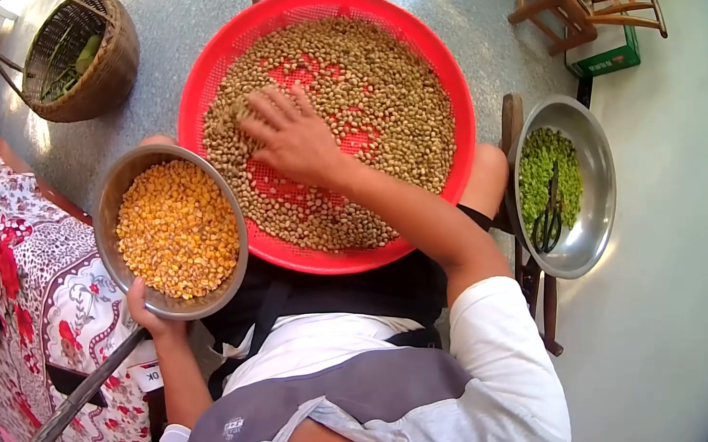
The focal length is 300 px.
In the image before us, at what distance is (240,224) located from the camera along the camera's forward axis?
0.313 meters

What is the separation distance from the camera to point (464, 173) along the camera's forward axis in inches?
18.70

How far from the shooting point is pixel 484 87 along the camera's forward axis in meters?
0.923

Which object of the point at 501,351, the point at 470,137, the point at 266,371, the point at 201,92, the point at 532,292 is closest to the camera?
the point at 501,351

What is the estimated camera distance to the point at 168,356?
0.344m

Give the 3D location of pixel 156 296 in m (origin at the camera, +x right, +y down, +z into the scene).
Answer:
(-0.283, 0.116, 0.351)

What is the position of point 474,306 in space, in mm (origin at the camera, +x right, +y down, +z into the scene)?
(125, 89, 279)

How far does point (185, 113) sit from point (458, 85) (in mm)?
454

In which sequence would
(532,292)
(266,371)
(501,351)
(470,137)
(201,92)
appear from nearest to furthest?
1. (501,351)
2. (266,371)
3. (201,92)
4. (470,137)
5. (532,292)

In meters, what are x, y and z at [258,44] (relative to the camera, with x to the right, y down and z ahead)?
(-0.165, -0.310, 0.434)

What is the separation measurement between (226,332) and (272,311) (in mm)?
95

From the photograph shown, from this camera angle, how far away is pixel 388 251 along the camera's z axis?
0.476 m

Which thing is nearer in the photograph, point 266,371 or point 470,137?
point 266,371

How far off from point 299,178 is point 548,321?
783mm

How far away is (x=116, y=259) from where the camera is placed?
1.077ft

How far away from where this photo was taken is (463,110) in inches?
18.22

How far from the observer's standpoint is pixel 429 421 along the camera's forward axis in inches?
7.94

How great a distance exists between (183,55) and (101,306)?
31.18 inches

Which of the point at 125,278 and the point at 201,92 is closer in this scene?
the point at 125,278

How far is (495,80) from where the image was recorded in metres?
0.927

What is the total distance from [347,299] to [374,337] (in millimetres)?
78

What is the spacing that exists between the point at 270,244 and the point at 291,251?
0.118 feet

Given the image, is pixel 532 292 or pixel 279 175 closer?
pixel 279 175
